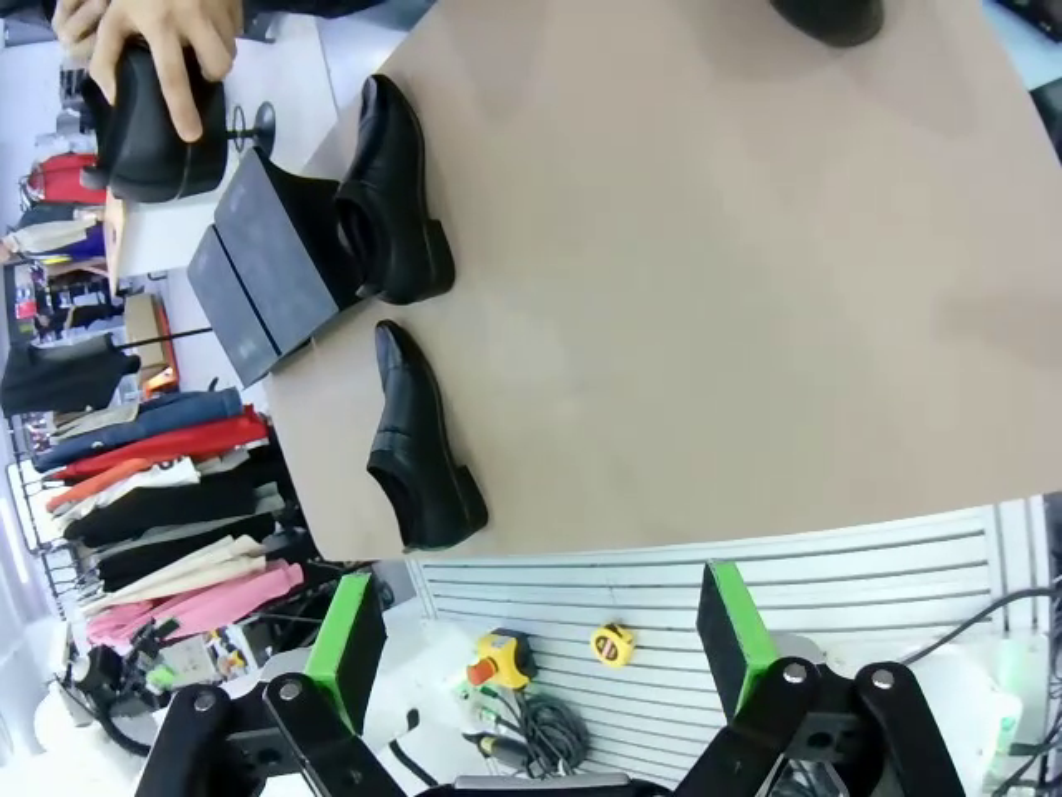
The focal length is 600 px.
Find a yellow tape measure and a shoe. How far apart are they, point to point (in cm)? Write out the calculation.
Yellow tape measure: pixel (614, 643), depth ~ 75.5 cm
Shoe: pixel (437, 498), depth ~ 64.3 cm
Gap across the image ~ 30.2 cm
Depth gap = 75.5 - 64.3 = 11.2 cm
Total distance = sqrt(gap across the image**2 + depth gap**2) = sqrt(30.2**2 + 11.2**2) = 32.2 cm
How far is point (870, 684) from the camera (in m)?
0.083
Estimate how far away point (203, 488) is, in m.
1.700
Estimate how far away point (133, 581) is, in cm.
159.9
